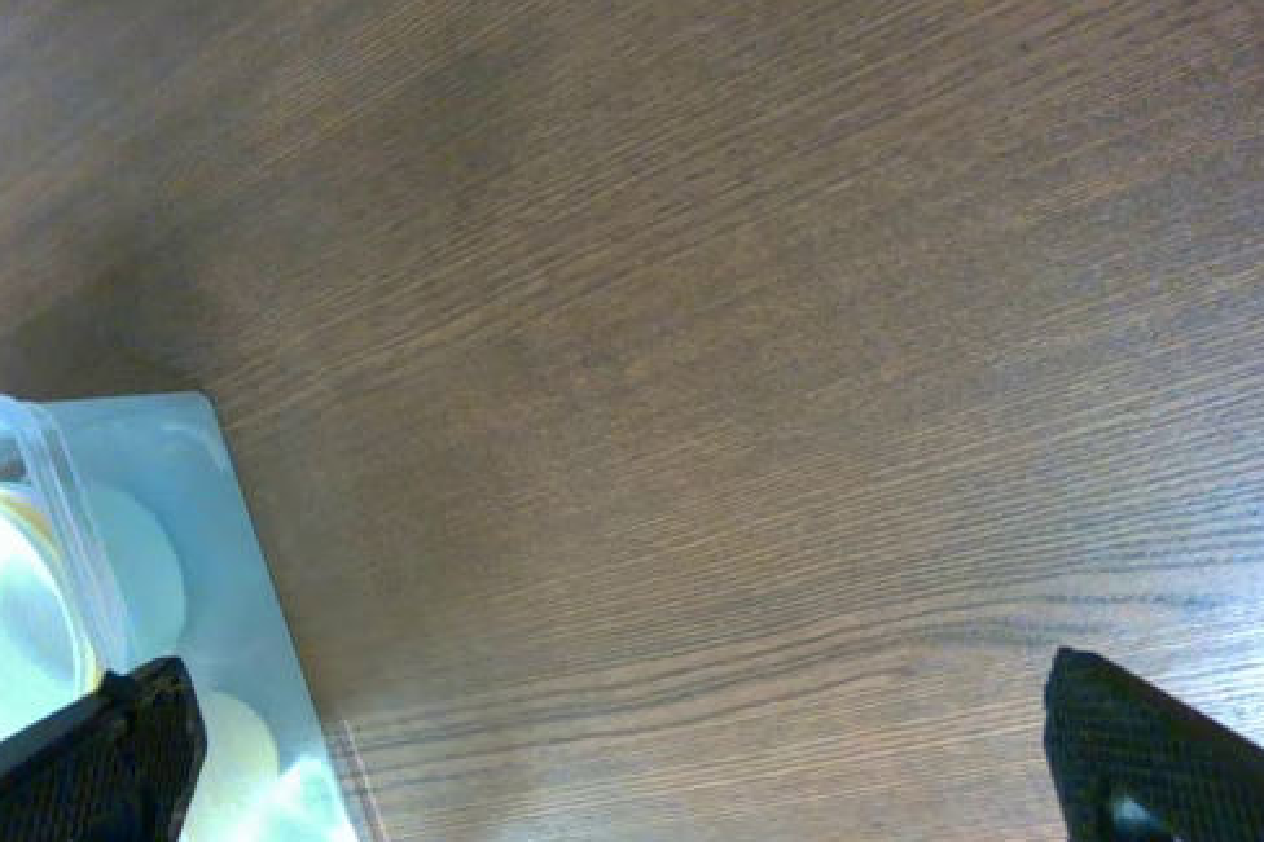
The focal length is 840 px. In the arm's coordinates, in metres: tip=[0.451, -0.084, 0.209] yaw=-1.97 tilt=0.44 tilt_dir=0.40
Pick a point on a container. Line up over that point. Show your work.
Container: at (102, 472)
Where the gripper would land: (801, 422)
Gap right in the picture ~ -0.256 m
Gap up in the picture ~ -0.024 m
Picture right, in the arm's axes = (cos(yaw), sin(yaw)) = (cos(-1.97), sin(-1.97)) = (-0.389, -0.921)
Picture up, in the arm's axes = (-sin(yaw), cos(yaw)) = (0.921, -0.389)
Move = gap right * picture right + gap up * picture up = -0.256 * (-0.389, -0.921) + (-0.024) * (0.921, -0.389) = (0.077, 0.245) m
Goal = tip + move = (0.451, -0.084) + (0.077, 0.245) = (0.528, 0.161) m
Length of the move = sqrt(0.077**2 + 0.245**2) = 0.257 m
Already lined up (within 0.02 m)? 0.257 >= 0.02, so no
